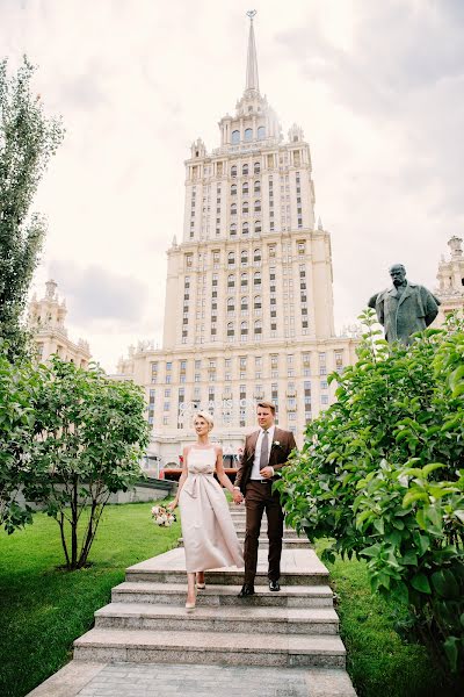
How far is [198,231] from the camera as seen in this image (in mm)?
79500

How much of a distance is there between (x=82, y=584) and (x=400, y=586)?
487 cm

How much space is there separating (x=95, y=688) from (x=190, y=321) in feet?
229

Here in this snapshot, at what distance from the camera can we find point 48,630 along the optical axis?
4.61 meters

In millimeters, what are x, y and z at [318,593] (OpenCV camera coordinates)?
(927, 2618, 4793)

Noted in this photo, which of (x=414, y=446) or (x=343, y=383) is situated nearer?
(x=414, y=446)

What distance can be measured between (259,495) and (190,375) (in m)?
64.1

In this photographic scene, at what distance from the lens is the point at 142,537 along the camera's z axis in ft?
29.2

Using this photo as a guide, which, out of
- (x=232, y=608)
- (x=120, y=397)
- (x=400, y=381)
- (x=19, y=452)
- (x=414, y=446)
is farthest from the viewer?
(x=120, y=397)

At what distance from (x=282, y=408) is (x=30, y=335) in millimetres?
53333

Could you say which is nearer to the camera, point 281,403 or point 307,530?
point 307,530

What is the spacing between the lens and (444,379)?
10.5 ft

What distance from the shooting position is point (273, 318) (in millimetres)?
70062

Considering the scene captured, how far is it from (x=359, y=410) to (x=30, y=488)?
4663 millimetres

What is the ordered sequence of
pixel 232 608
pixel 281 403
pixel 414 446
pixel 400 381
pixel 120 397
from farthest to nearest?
pixel 281 403
pixel 120 397
pixel 232 608
pixel 400 381
pixel 414 446

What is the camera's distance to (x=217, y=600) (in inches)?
192

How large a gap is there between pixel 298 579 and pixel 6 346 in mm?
4389

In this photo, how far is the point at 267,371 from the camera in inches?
2630

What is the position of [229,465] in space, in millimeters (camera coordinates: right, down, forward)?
(-235, 9453, 36250)

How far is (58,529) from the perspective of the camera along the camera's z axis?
9.58m

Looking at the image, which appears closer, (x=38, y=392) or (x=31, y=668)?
(x=31, y=668)

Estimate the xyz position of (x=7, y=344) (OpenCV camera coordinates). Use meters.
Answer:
(-2.60, -0.05, 5.18)

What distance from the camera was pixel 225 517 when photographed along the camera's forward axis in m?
5.07
